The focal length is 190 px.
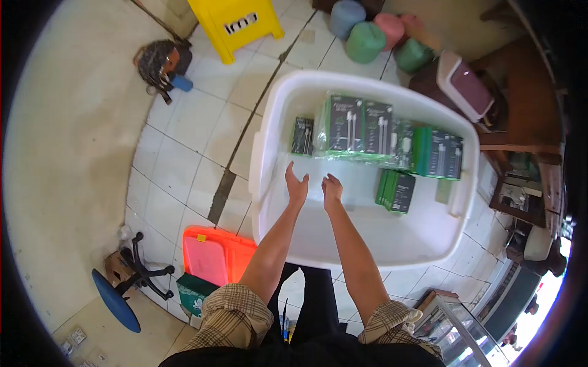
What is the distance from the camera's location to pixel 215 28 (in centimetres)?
54.0

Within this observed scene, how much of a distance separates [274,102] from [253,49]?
0.608 meters

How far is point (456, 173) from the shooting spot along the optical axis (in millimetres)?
464

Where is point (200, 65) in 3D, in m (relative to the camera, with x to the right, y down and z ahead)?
(-0.502, -0.609, 0.809)

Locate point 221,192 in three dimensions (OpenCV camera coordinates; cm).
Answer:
(-34.5, 7.9, 88.2)

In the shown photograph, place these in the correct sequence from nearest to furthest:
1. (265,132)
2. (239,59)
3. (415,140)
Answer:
(265,132) → (415,140) → (239,59)

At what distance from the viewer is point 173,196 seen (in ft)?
2.900

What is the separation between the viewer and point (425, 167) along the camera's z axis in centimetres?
49.7

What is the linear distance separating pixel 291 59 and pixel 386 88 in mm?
536

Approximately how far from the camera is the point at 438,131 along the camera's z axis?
18.34 inches

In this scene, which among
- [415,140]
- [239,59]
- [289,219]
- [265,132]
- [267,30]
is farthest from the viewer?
[239,59]

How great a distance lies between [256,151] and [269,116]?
90 mm

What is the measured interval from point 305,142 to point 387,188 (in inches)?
15.45

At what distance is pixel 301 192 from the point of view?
48.8 centimetres

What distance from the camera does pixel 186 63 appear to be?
79.0 cm

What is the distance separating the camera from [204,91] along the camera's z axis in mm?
835

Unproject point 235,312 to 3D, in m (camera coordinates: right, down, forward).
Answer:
(-0.074, 0.179, 0.192)

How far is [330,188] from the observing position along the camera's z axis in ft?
1.665

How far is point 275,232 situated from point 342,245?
0.475 feet

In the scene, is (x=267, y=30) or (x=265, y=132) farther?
(x=267, y=30)

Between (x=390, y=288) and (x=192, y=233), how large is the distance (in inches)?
49.07

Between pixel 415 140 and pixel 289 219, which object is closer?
pixel 289 219
